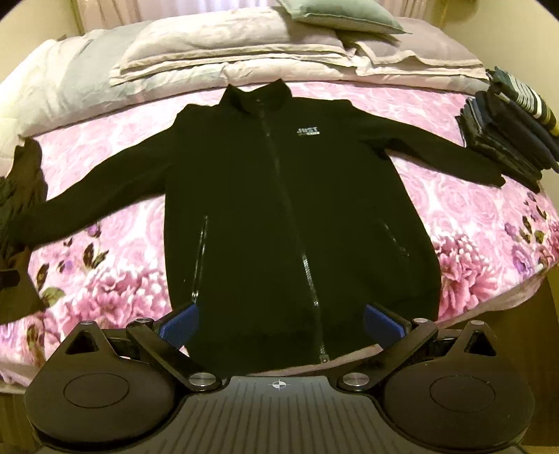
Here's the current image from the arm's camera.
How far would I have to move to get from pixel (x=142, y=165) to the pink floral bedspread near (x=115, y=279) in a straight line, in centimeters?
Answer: 25.1 centimeters
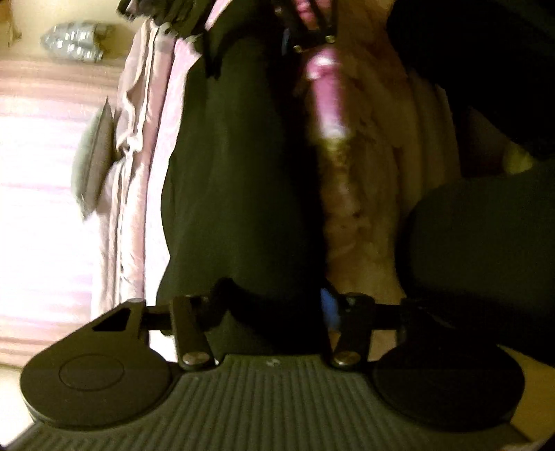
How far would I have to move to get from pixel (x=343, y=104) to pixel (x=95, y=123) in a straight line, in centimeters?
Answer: 96.5 centimeters
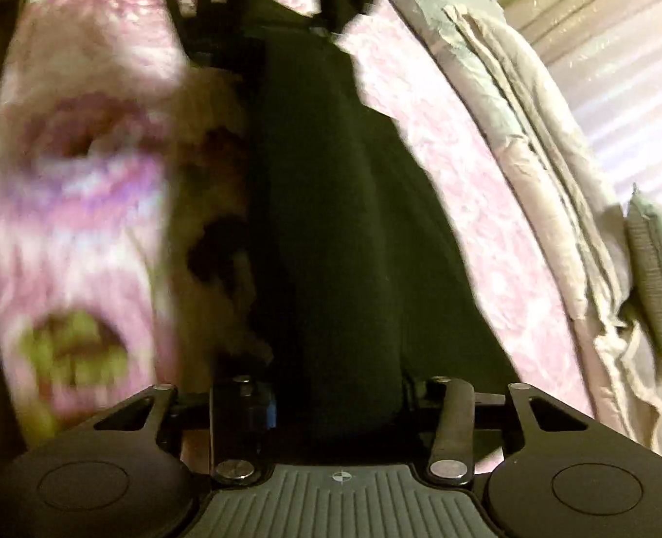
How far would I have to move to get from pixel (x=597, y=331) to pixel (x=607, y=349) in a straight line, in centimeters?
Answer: 3.6 centimeters
